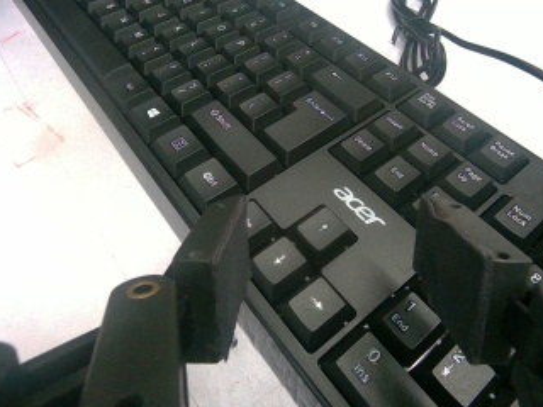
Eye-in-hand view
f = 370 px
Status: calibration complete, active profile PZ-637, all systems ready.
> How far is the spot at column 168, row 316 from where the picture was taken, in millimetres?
The camera is 62 mm from the spot at column 168, row 316.
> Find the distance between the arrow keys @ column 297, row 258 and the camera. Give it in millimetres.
Roughly 122 mm.
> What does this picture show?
A gripper with two dark jaws is held over a black Acer computer keyboard lying on a pale surface, with a bundled black cable behind it.
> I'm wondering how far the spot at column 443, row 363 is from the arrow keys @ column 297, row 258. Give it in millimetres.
About 53 mm, straight-line.
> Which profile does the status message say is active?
The active profile is PZ-637.
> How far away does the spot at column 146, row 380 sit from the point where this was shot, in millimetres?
It's about 51 mm away.
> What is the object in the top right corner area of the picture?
A bundled cable
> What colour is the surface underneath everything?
The surface is white or very pale.
